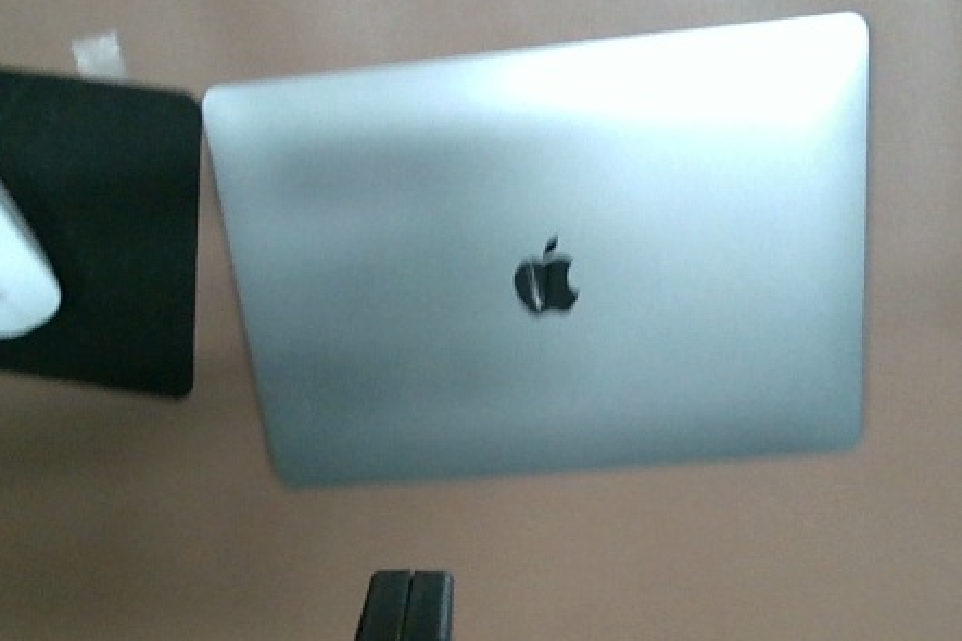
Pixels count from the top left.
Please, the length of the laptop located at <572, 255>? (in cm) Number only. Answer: 30.4
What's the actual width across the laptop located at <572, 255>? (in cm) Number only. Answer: 21.2
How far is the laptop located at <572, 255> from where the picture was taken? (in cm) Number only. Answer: 40.7
